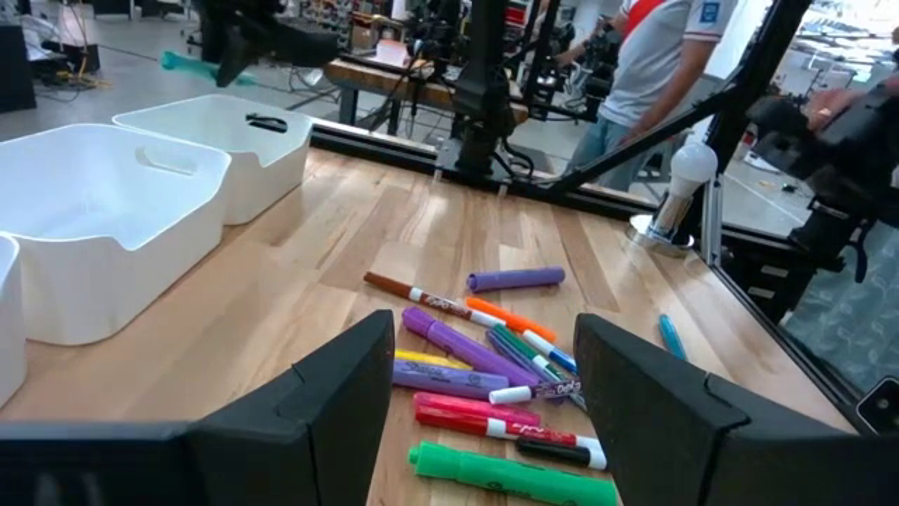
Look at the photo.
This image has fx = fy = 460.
Q: What do the fingertips have to move, sideways, up/down and forward/back, to reach the red marker at pixel x=464, y=422? Use a full sentence.
A: The TCP reaches the red marker at pixel x=464, y=422 after a tool-frame translation of 0.1 inches to the left, 5.6 inches down and 5.5 inches forward.
Q: alignment move for the green marker at pixel x=516, y=478? Use a full sentence.
A: To center the green marker at pixel x=516, y=478 on the tool axis, the gripper moves 1.0 inches to the right and 5.9 inches down.
Q: How far must the jaws travel forward to reach the level of the purple marker at pixel x=431, y=329? Use a full sentence.
A: The approach depth from the fingertips to the purple marker at pixel x=431, y=329 is about 8.9 inches.
Q: Report the distance the green marker at pixel x=516, y=478 lies ahead of the fingertips along the gripper's heading. Use a full sentence.
A: Only counting the approach direction, the green marker at pixel x=516, y=478 is forward of the fingertip plane by 4.0 inches.
